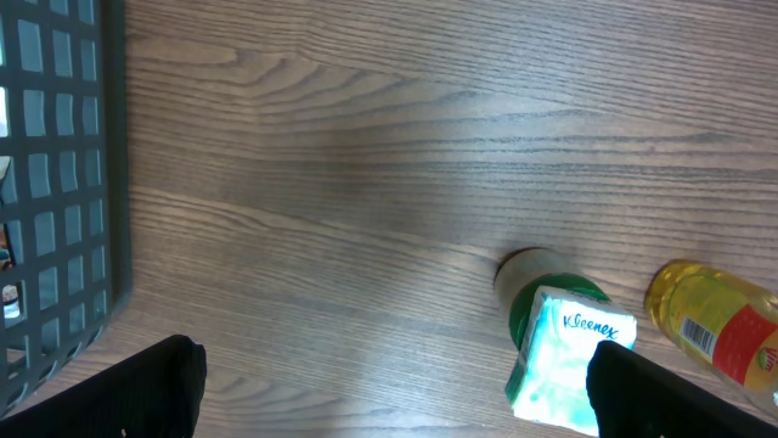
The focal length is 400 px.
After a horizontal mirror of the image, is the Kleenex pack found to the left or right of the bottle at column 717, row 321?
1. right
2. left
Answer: 1
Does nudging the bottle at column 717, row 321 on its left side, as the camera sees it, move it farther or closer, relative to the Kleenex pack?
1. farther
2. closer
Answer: 1
